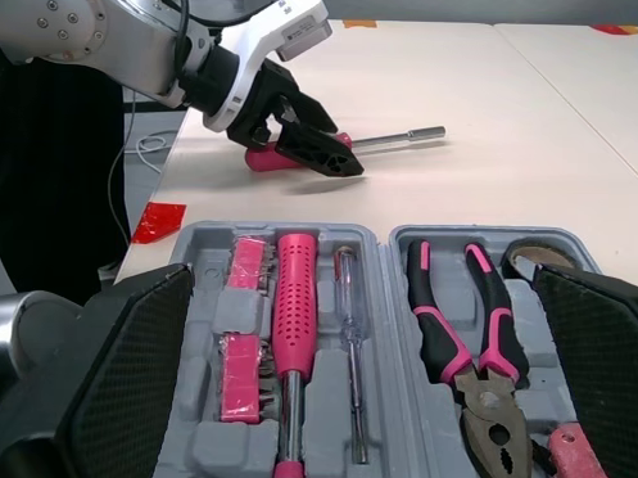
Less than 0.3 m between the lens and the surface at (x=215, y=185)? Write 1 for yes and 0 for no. 0
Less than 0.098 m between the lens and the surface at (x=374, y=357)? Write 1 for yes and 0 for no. 0
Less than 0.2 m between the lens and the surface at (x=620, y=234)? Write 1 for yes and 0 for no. 0
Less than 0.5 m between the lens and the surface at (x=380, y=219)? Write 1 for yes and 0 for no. 1
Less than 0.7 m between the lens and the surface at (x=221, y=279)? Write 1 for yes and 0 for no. 1
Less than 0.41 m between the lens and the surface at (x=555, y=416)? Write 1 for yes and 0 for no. 1
